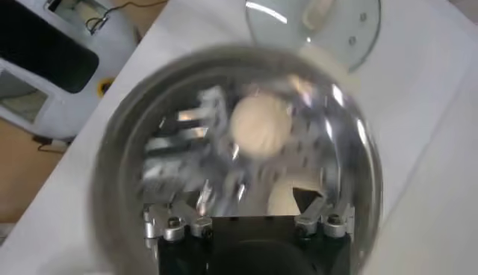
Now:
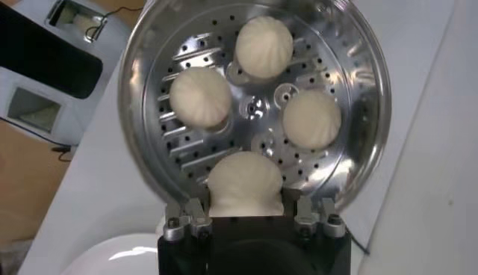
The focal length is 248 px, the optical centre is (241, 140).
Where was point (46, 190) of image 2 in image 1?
[20, 176]
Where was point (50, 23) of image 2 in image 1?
[49, 8]
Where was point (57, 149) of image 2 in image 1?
[38, 139]
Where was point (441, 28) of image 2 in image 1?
[446, 103]
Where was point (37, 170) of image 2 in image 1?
[14, 153]
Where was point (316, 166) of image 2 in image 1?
hidden
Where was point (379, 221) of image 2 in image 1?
out of view
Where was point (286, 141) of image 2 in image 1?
hidden
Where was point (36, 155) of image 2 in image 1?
[15, 138]
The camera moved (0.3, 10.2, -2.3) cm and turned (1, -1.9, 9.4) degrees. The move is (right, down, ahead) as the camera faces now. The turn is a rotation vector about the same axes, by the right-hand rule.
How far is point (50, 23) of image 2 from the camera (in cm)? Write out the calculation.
Same point in image 1: (49, 8)
Lens distortion: small
Without the rotation = (49, 8) rotated by (-1, 1.9, -9.4) degrees = (45, 48)
Disparity in y = 48 − 23 = 25 px
Pixels from centre = 48 − 140 = -92 px
Depth = (focal length × move down − pixels from centre × move ahead) ÷ disparity = (248 × 10.2 − (-92) × (-2.3)) ÷ 25 = (2529.6 − 211.6) ÷ 25 = 2318 ÷ 25 = 92.7 cm
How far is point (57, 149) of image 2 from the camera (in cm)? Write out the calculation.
Same point in image 1: (38, 139)
Lens distortion: small
Without the rotation = (38, 139) rotated by (-1, 1.9, -9.4) degrees = (54, 175)
Disparity in y = 175 − 149 = 26 px
Pixels from centre = 175 − 140 = 35 px
Depth = (focal length × move down − pixels from centre × move ahead) ÷ disparity = (248 × 10.2 − 35 × (-2.3)) ÷ 26 = (2529.6 − (-80.5)) ÷ 26 = 2610.1 ÷ 26 = 100.4 cm
